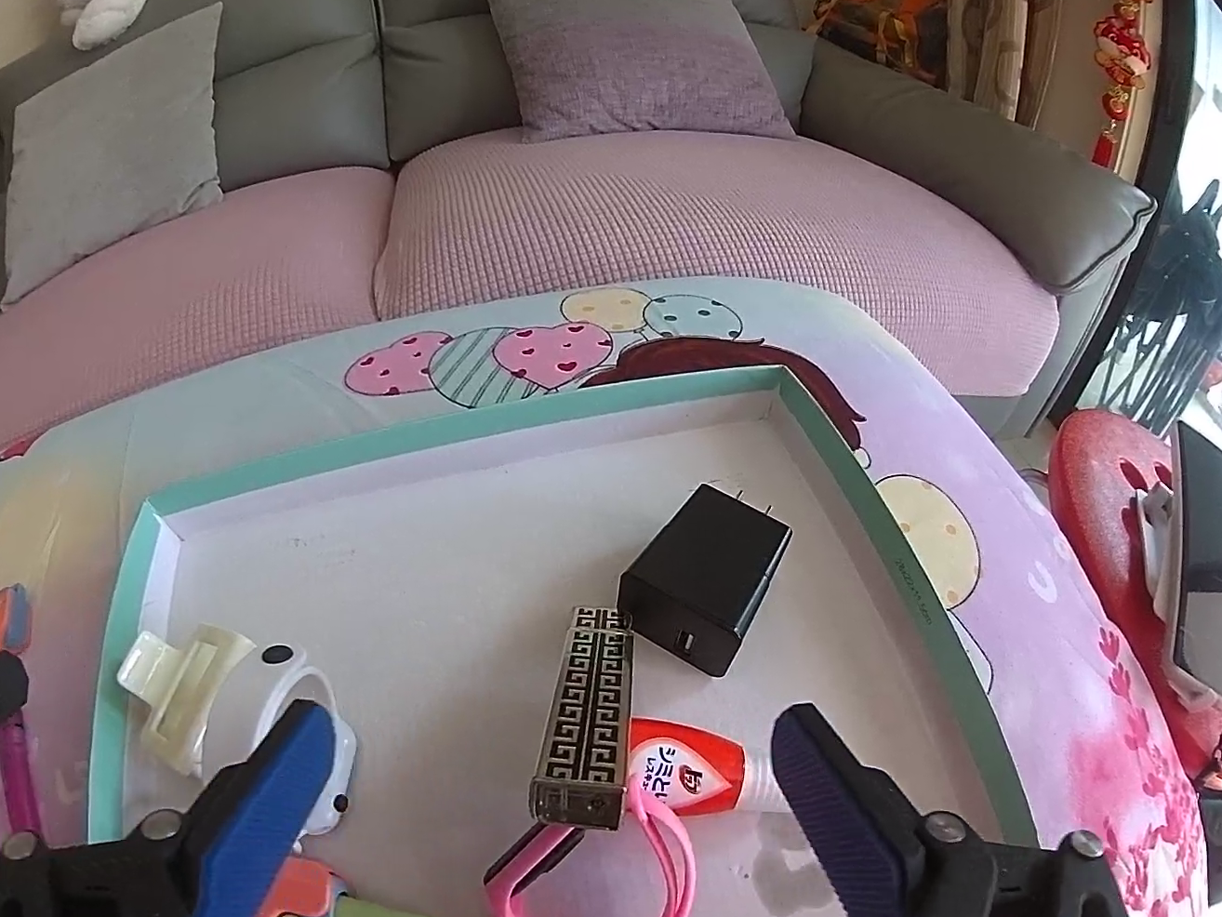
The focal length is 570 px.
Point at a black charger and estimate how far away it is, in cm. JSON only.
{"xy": [695, 591], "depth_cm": 16.7}
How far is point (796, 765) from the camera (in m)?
0.093
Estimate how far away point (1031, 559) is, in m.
0.193
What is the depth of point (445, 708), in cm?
17.9
